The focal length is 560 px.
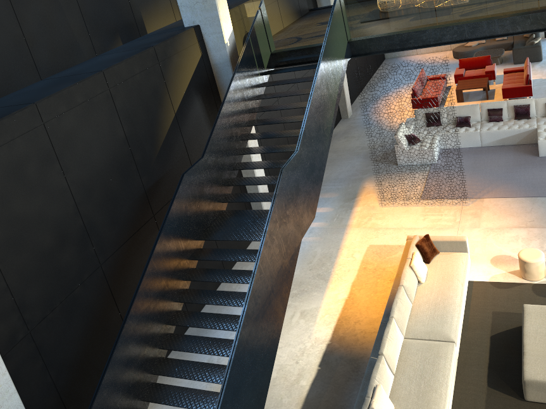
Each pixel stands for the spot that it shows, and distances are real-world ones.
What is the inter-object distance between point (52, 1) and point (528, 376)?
29.7ft

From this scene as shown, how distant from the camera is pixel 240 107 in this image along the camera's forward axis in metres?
10.4

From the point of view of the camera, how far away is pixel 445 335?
26.8ft

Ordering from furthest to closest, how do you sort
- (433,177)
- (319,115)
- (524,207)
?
(433,177), (524,207), (319,115)

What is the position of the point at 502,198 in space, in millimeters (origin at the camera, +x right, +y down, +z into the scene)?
(4792, -139, 11620)

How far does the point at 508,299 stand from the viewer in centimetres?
902

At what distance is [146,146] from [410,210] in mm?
5901

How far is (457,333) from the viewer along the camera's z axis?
8.24m

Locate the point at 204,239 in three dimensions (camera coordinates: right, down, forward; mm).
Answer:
(-1107, 554, 9096)

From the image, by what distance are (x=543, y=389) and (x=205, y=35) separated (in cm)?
816

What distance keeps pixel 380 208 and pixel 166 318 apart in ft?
19.3

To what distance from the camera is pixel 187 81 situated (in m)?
10.4

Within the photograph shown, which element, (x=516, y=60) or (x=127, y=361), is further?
(x=516, y=60)

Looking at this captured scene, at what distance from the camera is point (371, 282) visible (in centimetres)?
1028

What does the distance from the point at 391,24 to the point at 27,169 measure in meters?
13.8

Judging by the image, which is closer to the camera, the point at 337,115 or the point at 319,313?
the point at 319,313

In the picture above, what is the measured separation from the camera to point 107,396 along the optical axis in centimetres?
735

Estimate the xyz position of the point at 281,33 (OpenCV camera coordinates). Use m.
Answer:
(0.22, -4.34, 13.66)

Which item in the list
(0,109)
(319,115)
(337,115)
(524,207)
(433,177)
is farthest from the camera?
(337,115)

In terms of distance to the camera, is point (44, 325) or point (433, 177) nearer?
point (44, 325)

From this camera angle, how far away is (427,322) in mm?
8479

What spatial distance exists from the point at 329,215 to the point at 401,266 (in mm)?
3512

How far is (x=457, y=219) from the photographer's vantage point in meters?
11.3
